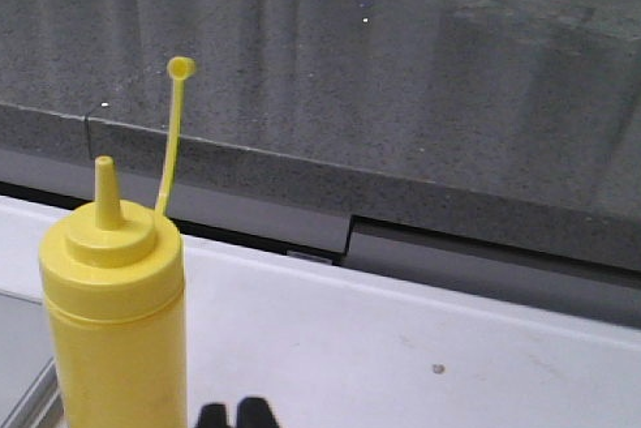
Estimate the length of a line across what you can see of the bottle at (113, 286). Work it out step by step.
Real size ≈ 5.9 cm
Opposite edges: (44, 285), (184, 289)
Apparent size = sqrt((184 - 44)^2 + (289 - 285)^2) = 140 px
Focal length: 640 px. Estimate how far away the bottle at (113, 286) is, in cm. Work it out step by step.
Distance from the camera = focal length * real size / apparent size = 640 * 5.9 / 140 = 27.0 cm
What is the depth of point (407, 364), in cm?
45.1
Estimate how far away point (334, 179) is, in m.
0.483
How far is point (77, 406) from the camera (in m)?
0.304
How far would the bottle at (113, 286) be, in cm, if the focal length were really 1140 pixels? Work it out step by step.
Distance from the camera = focal length * real size / apparent size = 1140 * 5.9 / 140 = 48.0 cm
